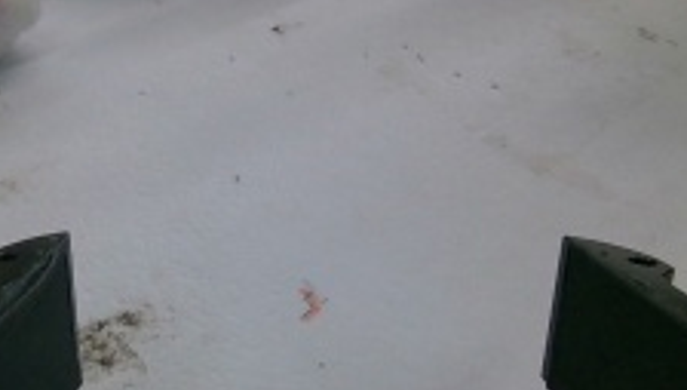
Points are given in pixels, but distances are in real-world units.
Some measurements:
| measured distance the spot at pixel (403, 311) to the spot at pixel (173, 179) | 88 millimeters |
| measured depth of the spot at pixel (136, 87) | 255 millimeters |
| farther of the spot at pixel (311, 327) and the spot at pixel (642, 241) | The spot at pixel (642, 241) |
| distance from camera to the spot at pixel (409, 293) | 190 millimeters |
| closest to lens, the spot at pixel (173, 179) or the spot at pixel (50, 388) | The spot at pixel (50, 388) |
